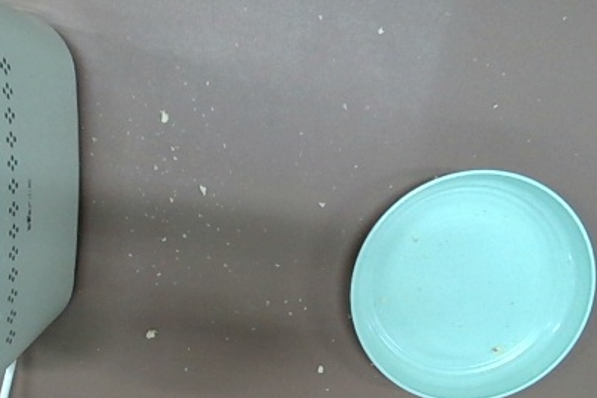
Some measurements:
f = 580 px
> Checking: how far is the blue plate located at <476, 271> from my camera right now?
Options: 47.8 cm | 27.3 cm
47.8 cm
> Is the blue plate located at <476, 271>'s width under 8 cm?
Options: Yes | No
No
